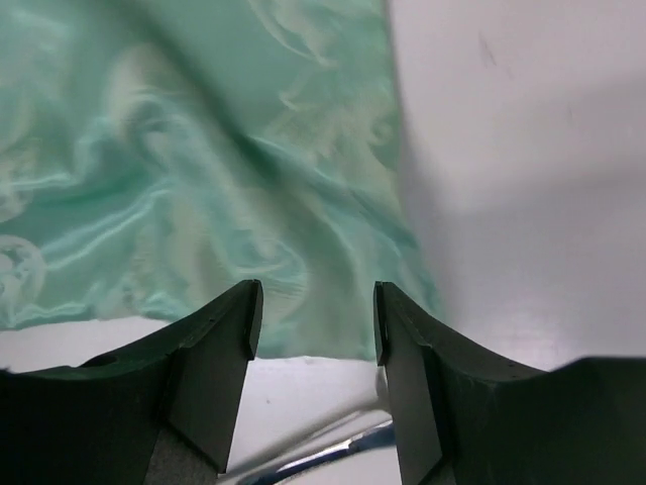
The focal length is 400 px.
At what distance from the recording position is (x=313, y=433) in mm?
275

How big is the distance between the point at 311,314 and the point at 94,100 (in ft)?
0.657

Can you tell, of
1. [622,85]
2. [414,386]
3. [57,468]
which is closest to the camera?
[57,468]

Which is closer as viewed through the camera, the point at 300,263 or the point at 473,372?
the point at 473,372

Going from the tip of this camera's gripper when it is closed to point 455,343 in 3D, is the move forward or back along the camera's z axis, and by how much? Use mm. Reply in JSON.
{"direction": "back", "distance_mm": 61}

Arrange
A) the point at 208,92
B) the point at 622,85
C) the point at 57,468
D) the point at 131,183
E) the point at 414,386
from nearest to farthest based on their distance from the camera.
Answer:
the point at 57,468 < the point at 414,386 < the point at 622,85 < the point at 208,92 < the point at 131,183

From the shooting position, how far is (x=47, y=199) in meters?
0.281

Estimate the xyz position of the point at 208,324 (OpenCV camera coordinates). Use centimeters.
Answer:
(-3.1, 2.1, 9.9)

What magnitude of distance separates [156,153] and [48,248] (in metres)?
0.119

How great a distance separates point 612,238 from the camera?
210 millimetres

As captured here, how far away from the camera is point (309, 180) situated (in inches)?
9.47

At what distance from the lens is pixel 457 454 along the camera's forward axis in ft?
0.205

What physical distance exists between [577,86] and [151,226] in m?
0.270

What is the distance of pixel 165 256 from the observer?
0.274m

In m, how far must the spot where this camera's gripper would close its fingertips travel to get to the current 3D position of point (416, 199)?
0.103

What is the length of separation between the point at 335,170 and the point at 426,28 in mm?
90

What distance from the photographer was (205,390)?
93 mm

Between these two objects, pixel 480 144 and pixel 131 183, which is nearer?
pixel 480 144

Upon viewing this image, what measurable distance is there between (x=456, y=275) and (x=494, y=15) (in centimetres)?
14.0

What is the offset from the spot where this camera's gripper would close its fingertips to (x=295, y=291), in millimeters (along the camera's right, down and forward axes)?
(-18, 14, 105)

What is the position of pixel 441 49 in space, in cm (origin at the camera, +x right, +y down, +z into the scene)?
(5.9, -10.3, 21.2)

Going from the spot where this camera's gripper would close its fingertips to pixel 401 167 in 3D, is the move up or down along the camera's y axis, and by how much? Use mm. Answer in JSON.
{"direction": "up", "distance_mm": 60}

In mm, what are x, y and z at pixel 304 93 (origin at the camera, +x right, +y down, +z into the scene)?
(-16, -84, 229)

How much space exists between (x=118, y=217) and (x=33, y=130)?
0.084 metres

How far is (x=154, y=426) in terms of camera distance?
68mm

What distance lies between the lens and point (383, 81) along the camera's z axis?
220 mm
